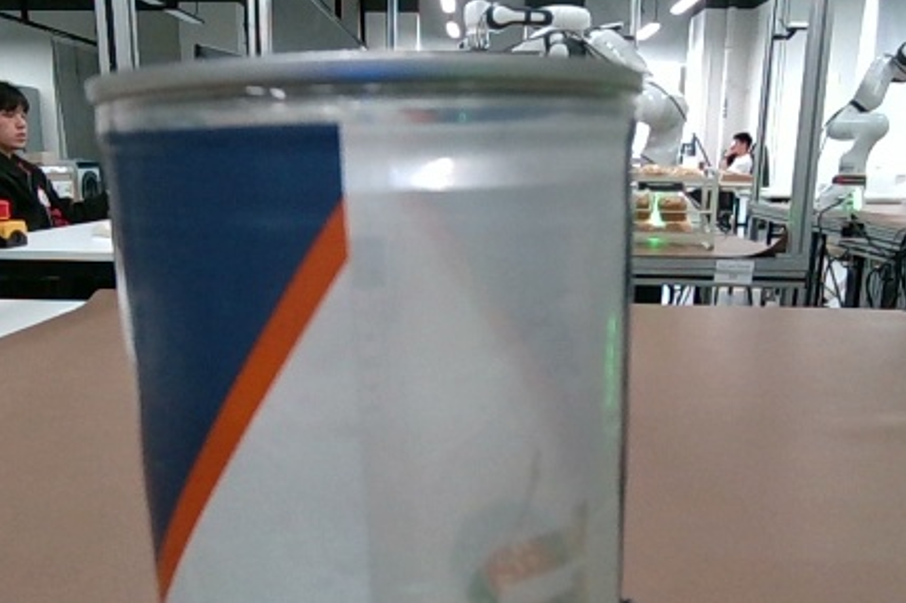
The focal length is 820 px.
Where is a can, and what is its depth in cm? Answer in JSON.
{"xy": [373, 245], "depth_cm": 8.3}
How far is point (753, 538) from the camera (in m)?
0.446
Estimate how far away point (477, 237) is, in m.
0.085
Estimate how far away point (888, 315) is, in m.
1.093
